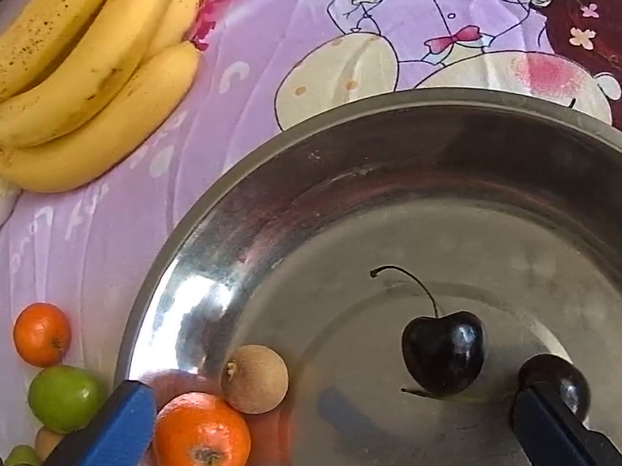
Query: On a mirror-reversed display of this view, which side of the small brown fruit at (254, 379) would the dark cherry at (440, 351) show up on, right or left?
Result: left
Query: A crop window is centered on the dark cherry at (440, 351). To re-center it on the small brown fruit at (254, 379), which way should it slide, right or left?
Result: left
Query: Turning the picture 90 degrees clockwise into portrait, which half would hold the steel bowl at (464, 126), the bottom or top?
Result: bottom
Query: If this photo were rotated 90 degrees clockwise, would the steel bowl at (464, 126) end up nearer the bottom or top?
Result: bottom
